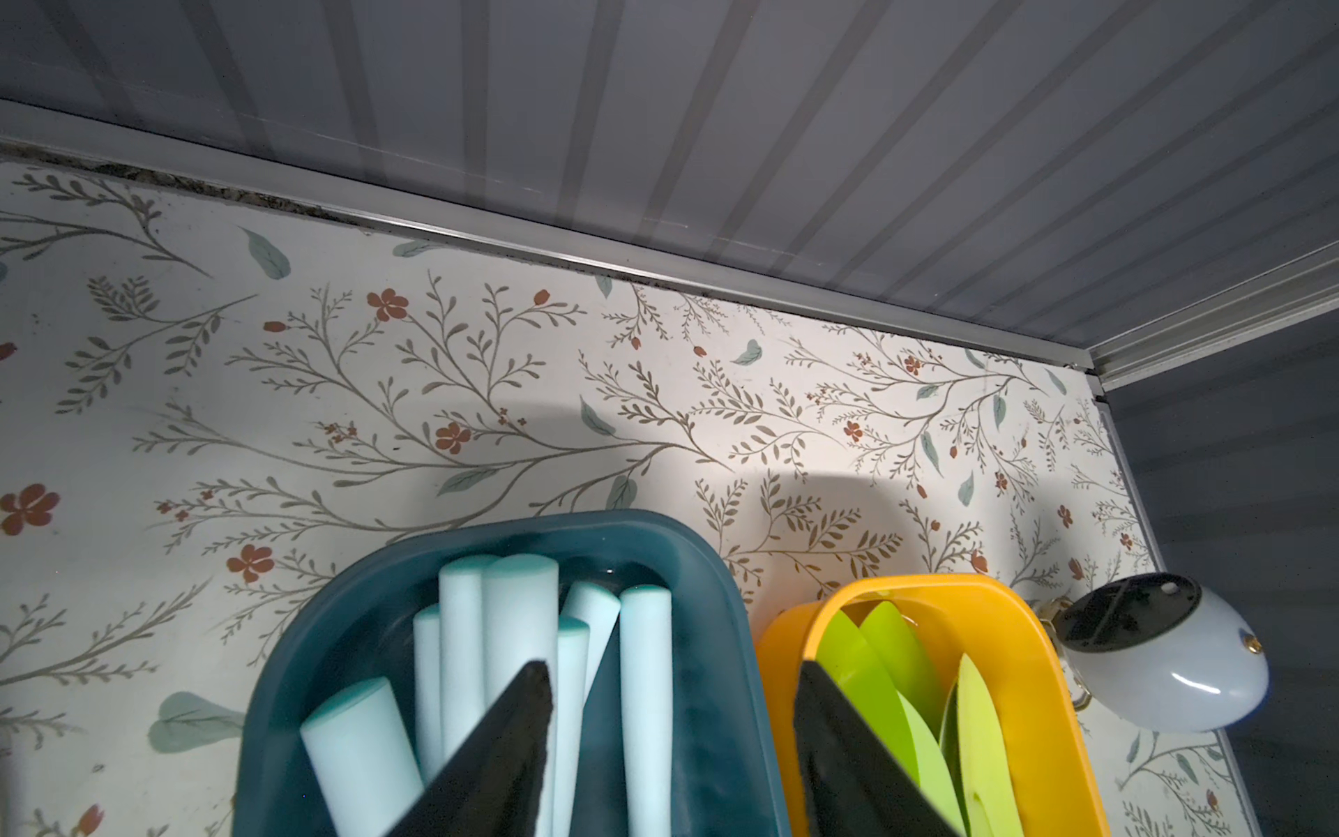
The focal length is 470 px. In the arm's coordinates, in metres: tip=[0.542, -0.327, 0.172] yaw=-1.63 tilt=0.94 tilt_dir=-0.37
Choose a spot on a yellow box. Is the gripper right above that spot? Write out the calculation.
Yellow box: pixel (1016, 636)
Where the gripper would land: (572, 662)
Offset right in the image ≈ 0.241 m
Offset up in the image ≈ 0.007 m
Image right, in the arm's axes = (cos(yaw), sin(yaw)) = (cos(-1.63), sin(-1.63)) = (-0.059, -0.998)
Image up, in the arm's axes = (-sin(yaw), cos(yaw)) = (0.998, -0.059)
Move = offset right × image right + offset up × image up = 0.241 × (-0.059, -0.998) + 0.007 × (0.998, -0.059) = (-0.007, -0.241) m
New position = tip + move = (0.542, -0.327) + (-0.007, -0.241) = (0.535, -0.568) m
Length of the move = √((-0.007)² + (-0.241)²) = 0.241 m
Lined up (within 0.02 m)? 0.241 ≥ 0.02, so no
